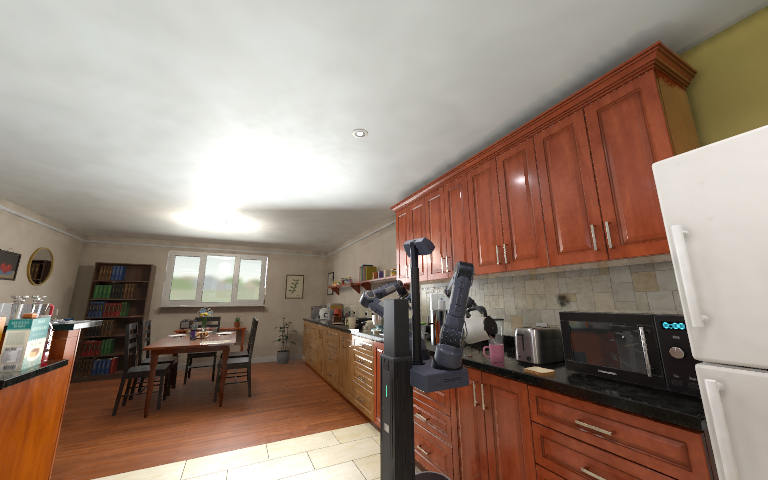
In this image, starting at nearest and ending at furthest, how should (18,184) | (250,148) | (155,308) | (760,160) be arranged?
(760,160) < (250,148) < (18,184) < (155,308)

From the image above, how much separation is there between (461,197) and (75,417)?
15.737 ft

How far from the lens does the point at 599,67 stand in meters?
1.541

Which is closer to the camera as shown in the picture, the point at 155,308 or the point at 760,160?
the point at 760,160

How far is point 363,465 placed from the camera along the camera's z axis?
2.254 meters

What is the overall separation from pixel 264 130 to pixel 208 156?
734mm

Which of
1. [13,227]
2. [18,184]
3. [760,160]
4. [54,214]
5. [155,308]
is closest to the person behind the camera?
[760,160]

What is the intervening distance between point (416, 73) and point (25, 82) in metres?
2.195

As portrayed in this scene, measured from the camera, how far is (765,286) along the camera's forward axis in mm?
722

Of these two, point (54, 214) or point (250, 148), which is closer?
point (250, 148)

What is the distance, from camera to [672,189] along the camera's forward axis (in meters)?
0.897

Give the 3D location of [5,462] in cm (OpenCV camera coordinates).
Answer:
(-187.4, 110.2, 142.7)

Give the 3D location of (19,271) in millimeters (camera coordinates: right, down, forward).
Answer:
(-4774, 413, 3776)

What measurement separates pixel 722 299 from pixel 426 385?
1.051 m

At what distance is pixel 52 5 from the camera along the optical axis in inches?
47.38

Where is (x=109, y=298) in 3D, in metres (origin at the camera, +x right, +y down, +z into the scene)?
(-4.779, 1.019, 5.020)

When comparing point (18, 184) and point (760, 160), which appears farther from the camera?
point (18, 184)

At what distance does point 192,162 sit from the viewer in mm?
2561

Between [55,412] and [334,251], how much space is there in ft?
16.112

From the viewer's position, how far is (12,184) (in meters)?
3.011

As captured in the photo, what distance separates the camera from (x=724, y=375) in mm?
769

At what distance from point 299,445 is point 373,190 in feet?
8.394

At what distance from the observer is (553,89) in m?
1.700
